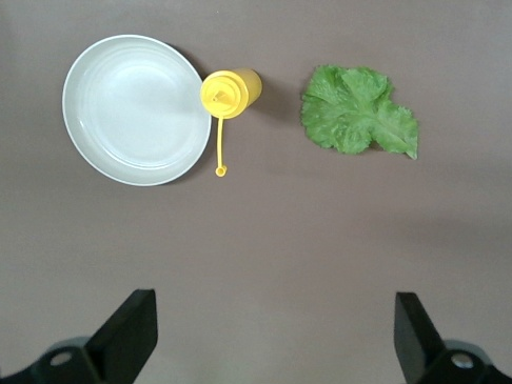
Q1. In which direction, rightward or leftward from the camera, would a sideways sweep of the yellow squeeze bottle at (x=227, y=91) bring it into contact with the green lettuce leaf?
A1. rightward

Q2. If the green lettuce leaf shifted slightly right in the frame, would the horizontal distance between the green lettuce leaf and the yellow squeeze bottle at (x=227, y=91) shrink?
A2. no

